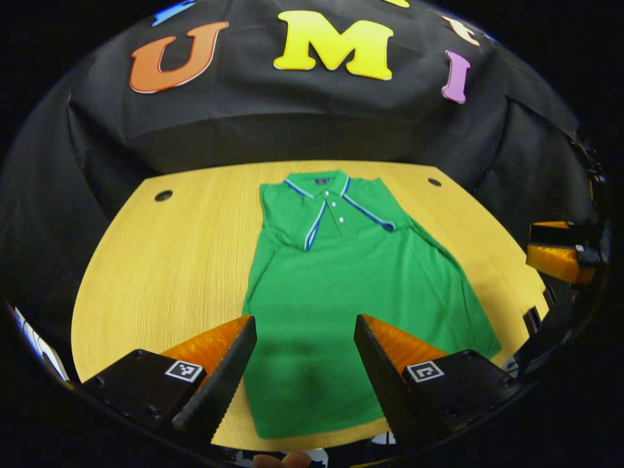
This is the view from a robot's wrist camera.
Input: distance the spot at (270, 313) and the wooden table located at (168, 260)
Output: 0.199 m
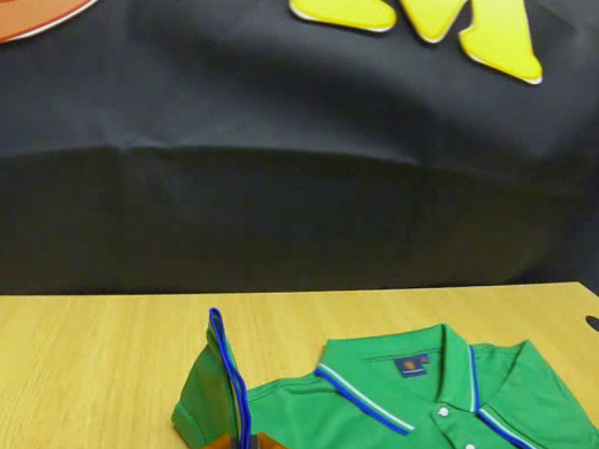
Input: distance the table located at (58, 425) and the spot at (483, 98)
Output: 0.535 m
